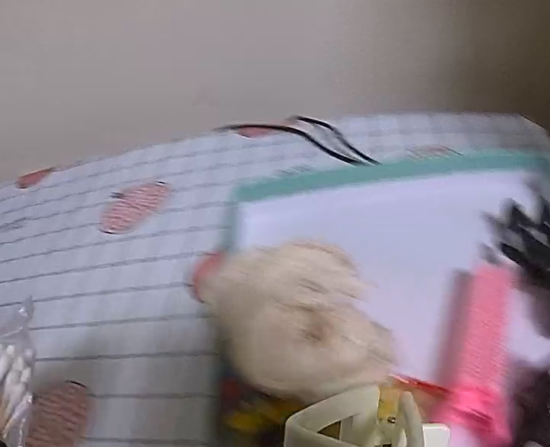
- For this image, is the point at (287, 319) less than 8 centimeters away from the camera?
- no
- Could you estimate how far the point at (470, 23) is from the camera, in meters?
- 0.449 meters
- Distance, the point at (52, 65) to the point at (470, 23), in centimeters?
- 49.5 centimeters
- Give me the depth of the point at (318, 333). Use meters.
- 0.206 meters
